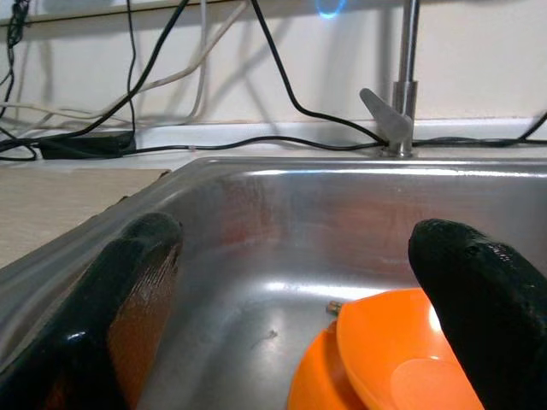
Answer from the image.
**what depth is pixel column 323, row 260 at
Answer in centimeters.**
44.6

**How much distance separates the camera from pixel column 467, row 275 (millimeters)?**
74

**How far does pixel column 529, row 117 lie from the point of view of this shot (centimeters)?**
43.6

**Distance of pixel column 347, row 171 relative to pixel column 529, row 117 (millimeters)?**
253

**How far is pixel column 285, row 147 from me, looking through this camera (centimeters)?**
50.1

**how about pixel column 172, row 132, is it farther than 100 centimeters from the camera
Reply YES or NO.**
NO

